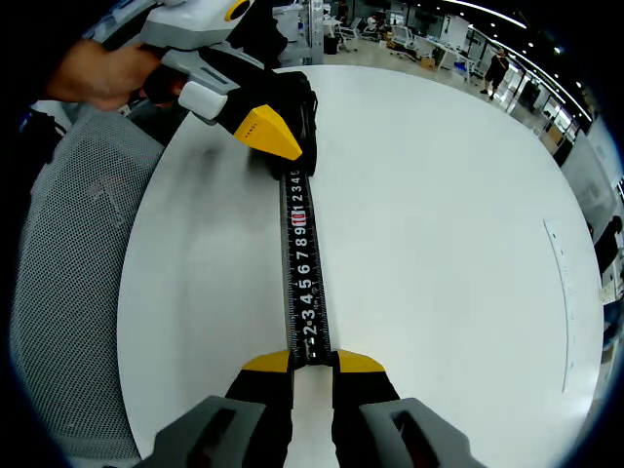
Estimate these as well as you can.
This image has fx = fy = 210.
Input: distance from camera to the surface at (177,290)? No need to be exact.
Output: 0.14 m.
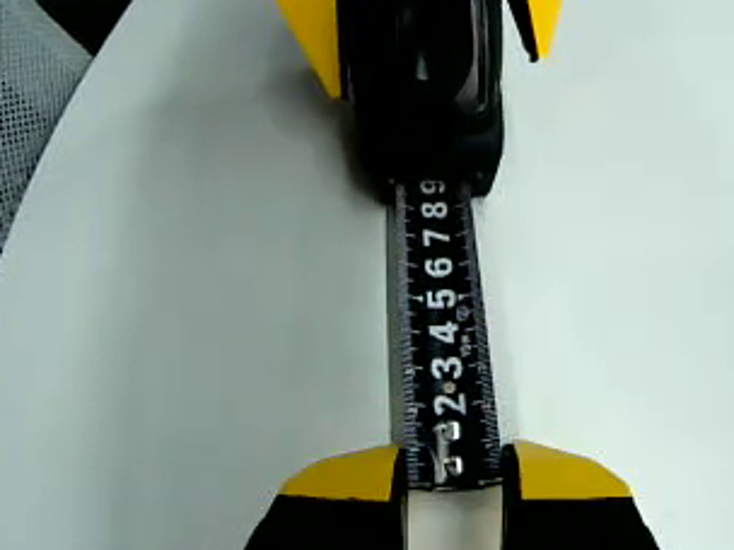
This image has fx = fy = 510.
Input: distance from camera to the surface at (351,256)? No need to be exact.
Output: 0.16 m.
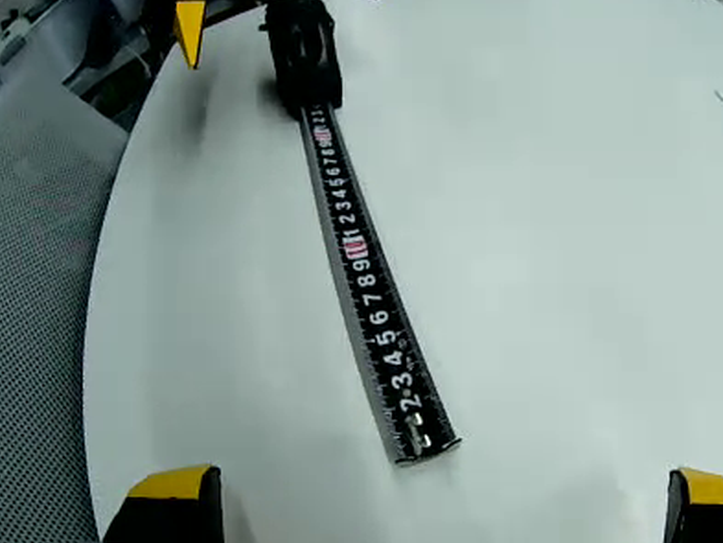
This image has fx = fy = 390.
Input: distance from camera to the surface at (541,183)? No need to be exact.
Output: 0.20 m.
